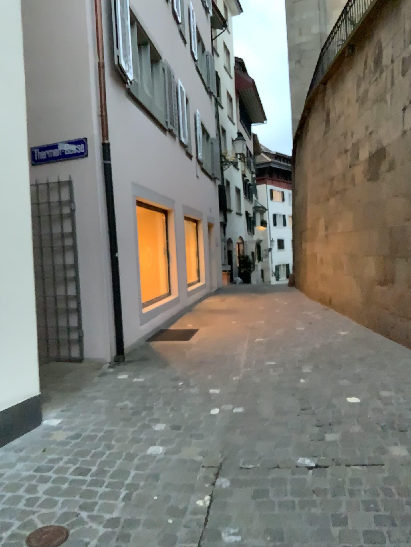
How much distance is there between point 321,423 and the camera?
10.5 ft

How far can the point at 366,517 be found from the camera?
214cm

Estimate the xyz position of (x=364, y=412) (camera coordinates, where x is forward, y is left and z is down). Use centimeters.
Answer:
(332, -115, 105)

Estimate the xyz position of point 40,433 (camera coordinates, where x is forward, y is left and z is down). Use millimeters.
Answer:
(3158, 1128, 1146)

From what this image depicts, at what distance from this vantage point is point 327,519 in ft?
7.02

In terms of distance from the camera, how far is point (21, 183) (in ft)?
10.5

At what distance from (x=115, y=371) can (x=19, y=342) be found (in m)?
1.71

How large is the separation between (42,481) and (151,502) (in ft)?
2.16

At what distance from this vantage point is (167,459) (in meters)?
2.82

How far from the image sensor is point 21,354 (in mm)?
3203

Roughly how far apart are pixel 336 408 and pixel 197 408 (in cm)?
107

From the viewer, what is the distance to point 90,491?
246 centimetres

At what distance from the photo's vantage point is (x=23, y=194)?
3.21 m

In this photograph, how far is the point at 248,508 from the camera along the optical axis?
7.46 feet

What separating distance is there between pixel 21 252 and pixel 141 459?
1612 millimetres

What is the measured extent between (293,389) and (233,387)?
54cm

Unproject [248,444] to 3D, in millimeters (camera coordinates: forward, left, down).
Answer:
(2971, -283, 1148)
